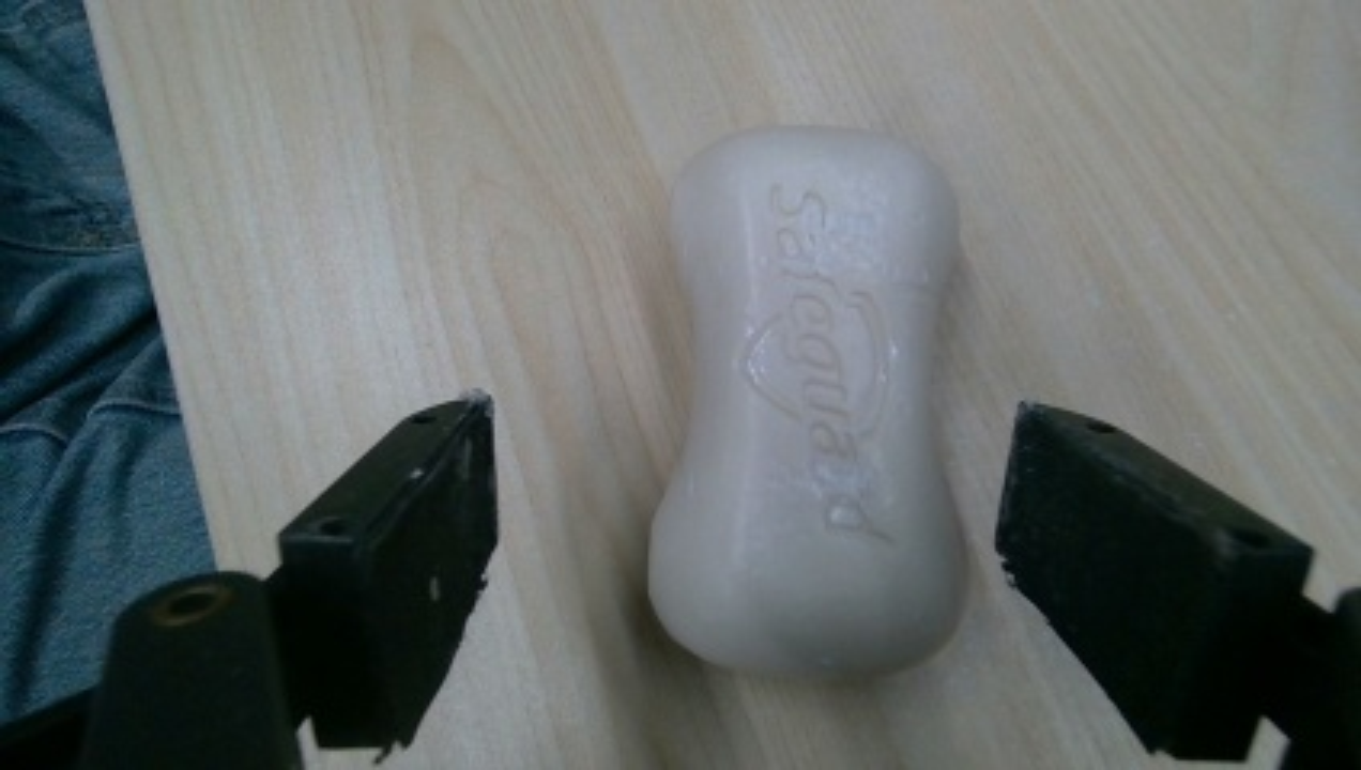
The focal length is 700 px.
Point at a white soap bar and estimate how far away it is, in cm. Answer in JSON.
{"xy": [807, 563], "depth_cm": 10.5}
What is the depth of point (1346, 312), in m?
0.14
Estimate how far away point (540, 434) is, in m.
0.14
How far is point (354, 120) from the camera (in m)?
0.15
